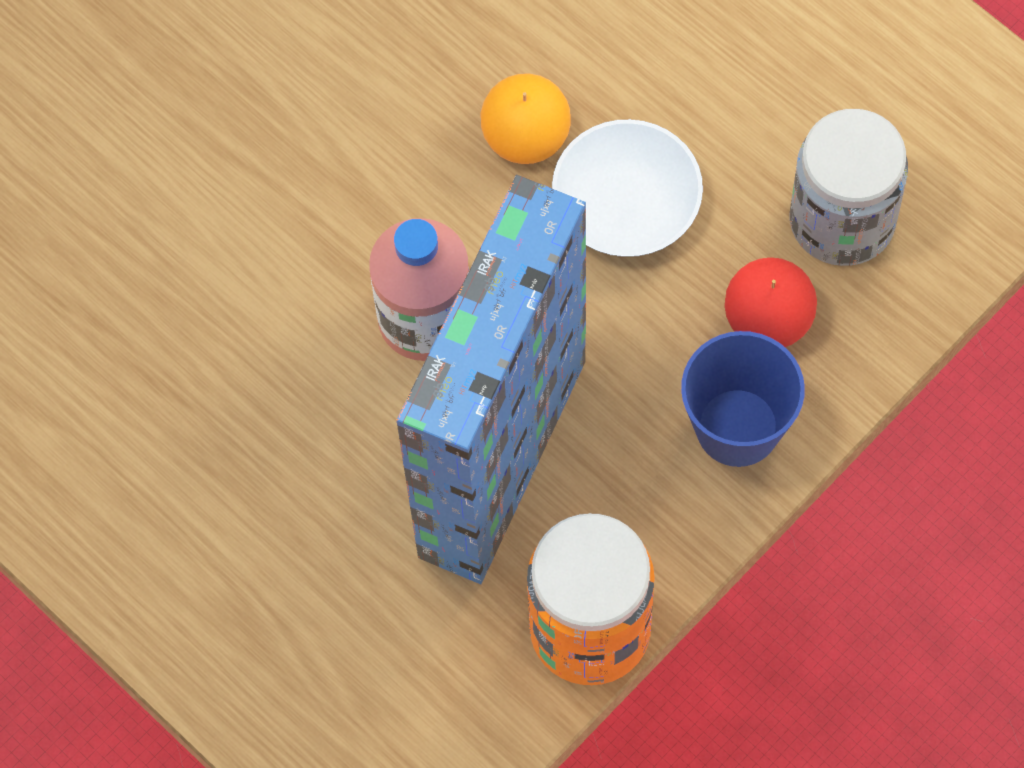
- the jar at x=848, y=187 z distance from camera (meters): 2.20
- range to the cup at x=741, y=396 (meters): 2.26
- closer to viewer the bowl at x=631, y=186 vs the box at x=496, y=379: box
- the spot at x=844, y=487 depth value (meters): 3.16
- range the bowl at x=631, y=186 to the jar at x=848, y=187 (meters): 0.19
